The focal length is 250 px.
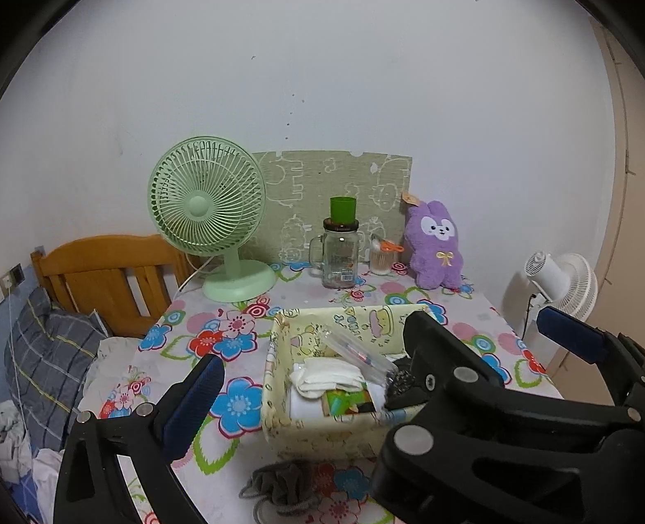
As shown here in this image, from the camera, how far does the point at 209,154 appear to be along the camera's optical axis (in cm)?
33.9

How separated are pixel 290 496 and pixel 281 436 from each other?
0.065m

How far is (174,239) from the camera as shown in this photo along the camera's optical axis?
0.401 metres

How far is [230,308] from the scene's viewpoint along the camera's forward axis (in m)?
0.467

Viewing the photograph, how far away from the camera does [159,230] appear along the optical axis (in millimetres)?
392

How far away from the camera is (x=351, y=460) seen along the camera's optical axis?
20.5 centimetres

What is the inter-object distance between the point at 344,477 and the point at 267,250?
1.795 ft

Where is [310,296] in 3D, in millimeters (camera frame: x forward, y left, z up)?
(508, 24, -69)

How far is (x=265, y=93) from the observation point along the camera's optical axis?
0.482 m

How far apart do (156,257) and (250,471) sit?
1.994ft

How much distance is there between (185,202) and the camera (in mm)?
354

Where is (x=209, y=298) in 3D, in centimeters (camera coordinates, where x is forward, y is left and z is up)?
(49.5, 24.0, -7.5)

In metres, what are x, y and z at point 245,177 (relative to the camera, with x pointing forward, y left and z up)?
(0.372, 0.121, 0.134)

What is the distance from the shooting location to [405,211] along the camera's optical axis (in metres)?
0.614

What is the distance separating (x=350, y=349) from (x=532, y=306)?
67.4 cm

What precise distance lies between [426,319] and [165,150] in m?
0.688

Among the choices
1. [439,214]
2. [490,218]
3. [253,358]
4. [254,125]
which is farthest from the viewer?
[490,218]

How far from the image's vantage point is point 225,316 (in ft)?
1.443

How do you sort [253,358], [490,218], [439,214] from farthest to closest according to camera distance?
1. [490,218]
2. [439,214]
3. [253,358]

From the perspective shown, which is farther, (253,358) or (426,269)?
(426,269)

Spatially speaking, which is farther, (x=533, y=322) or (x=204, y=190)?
(x=533, y=322)

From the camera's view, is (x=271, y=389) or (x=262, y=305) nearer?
(x=271, y=389)

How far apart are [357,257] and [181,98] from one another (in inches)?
23.20
